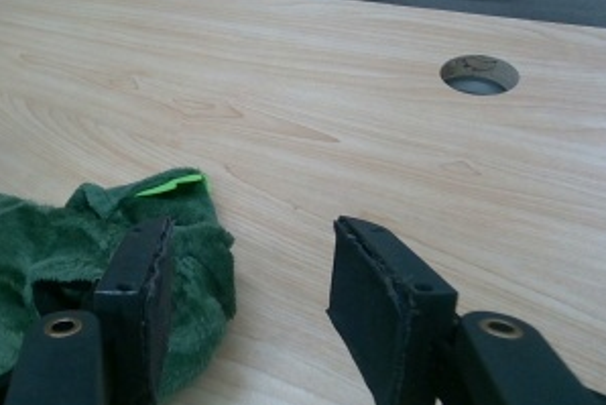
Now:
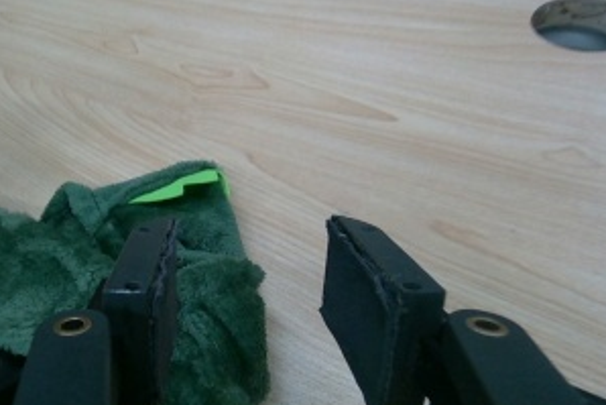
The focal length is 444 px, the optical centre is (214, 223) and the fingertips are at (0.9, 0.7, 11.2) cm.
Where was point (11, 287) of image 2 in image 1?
[49, 248]
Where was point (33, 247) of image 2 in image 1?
[64, 222]
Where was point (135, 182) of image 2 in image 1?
[137, 182]
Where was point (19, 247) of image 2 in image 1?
[52, 223]
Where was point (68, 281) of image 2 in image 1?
[92, 243]
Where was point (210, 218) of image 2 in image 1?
[196, 206]
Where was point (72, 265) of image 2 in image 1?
[95, 233]
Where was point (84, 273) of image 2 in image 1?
[105, 236]
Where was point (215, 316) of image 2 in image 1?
[199, 259]
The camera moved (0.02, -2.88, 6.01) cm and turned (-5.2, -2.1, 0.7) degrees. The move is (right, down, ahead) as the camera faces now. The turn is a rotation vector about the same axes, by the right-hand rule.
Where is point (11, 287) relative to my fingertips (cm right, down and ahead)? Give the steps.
In image 1: (49, 248)
Lens distortion: small
With the camera's turn undone = (49, 248) rotated by (5.2, 2.1, -0.7) degrees = (68, 209)
Parallax in y = 209 - 287 = -78 px
Pixels from centre = 209 - 223 = -14 px
Depth = (focal length × move down - pixels from centre × move ahead) / parallax = (444 × (-2.88) - (-14) × 6.01) / (-78) = (-1278.72 - (-84.14)) / (-78) = -1194.58 / (-78) = 15.3 cm
Right of the camera = (x - centre x) × depth / focal length = (11 - 214) × 15.3 / 444 = -7.0 cm
Down from the camera = (y - centre y) × depth / focal length = (287 - 223) × 15.3 / 444 = 2.2 cm
From the fingertips = (right, down, depth) - fingertips = (-7.0, 2.2, 15.3) - (0.9, 0.7, 11.2) = (-7.9, 1.5, 4.1) cm
Would the fingertips close on that exact spot? no
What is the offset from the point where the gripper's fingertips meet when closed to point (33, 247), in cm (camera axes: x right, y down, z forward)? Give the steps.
In image 1: (64, 222)
Lens distortion: small
With the camera's turn undone = (64, 222) rotated by (5.2, 2.1, -0.7) degrees = (81, 184)
Parallax in y = 184 - 247 = -63 px
Pixels from centre = 184 - 223 = -39 px
Depth = (focal length × move down - pixels from centre × move ahead) / parallax = (444 × (-2.88) - (-39) × 6.01) / (-63) = (-1278.72 - (-234.39)) / (-63) = -1044.33 / (-63) = 16.6 cm
Right of the camera = (x - centre x) × depth / focal length = (33 - 214) × 16.6 / 444 = -6.8 cm
Down from the camera = (y - centre y) × depth / focal length = (247 - 223) × 16.6 / 444 = 0.9 cm
From the fingertips = (right, down, depth) - fingertips = (-6.8, 0.9, 16.6) - (0.9, 0.7, 11.2) = (-7.7, 0.2, 5.4) cm
Would the fingertips close on that exact spot? no
